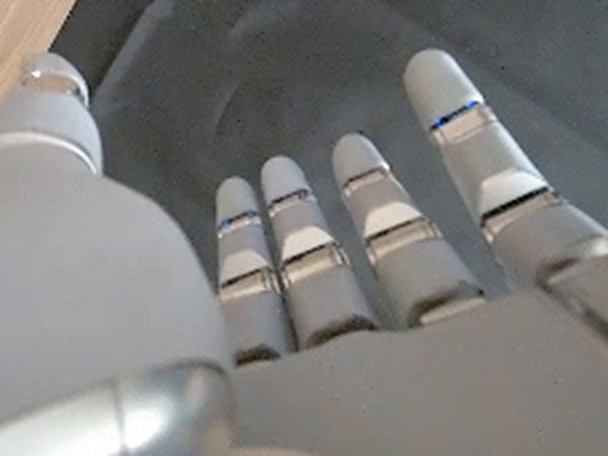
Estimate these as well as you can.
(1) Give me the range from the camera to the surface at (x=94, y=62). Reply in plain English.
Solution: It's 450 millimeters away.
(2) Give me the range from the camera to the surface at (x=238, y=41). Reply in plain English.
Solution: It's 473 millimeters away.
(3) Give me the range from the camera to the surface at (x=148, y=84). Reply in plain English.
Solution: It's 458 millimeters away.
(4) Give me the range from the camera to the surface at (x=356, y=25). Reply in plain English.
Solution: It's 491 millimeters away.
(5) Give me the range from the camera to the surface at (x=265, y=6). Reply in plain English.
Solution: It's 478 millimeters away.
(6) Give me the range from the camera to the surface at (x=102, y=25). Reply in plain English.
Solution: It's 453 millimeters away.
(7) Range to the surface at (x=276, y=44)? Reply in plain English.
Solution: Close to 478 millimeters.
(8) Quick check: how far is the surface at (x=276, y=44) from the surface at (x=265, y=6)? Reply in plain English.
Solution: Around 30 millimeters.
